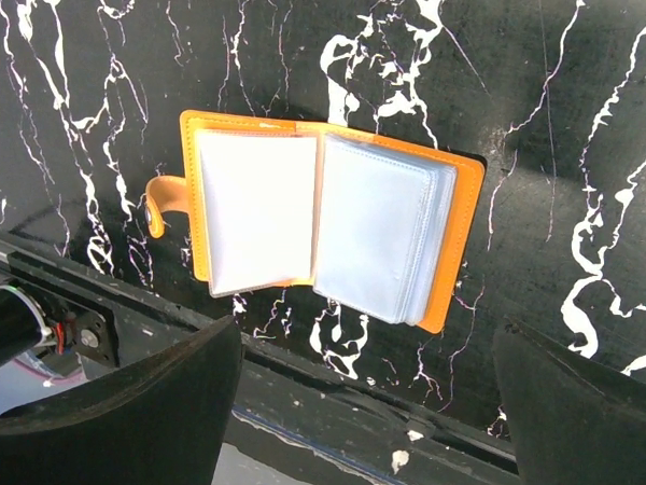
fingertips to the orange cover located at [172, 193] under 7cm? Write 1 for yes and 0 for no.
0

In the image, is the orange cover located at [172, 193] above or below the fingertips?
above

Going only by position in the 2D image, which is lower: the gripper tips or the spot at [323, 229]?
the gripper tips

